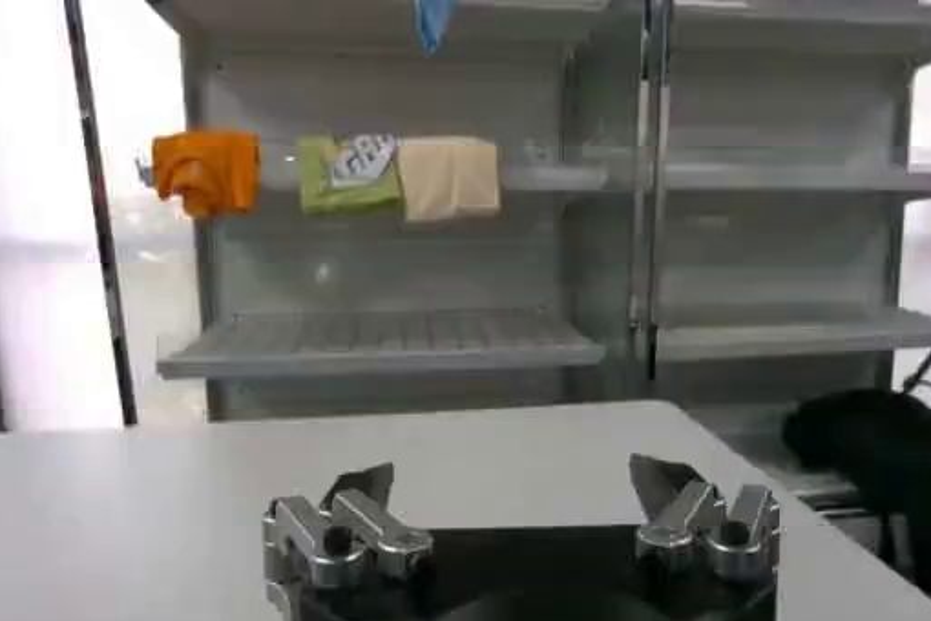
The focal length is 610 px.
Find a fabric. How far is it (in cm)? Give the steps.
Location: (205, 159)
Endpoints: (154, 173), (258, 173)
Size in the image = 258 − 154 = 104 px
Physical size ≈ 18.7 cm
Distance from the camera = focal length × physical size / size in the image = 610 × 18.7 / 104 = 109.7 cm
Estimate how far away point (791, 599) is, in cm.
37.7
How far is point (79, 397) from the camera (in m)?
1.770
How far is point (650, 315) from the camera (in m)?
1.191
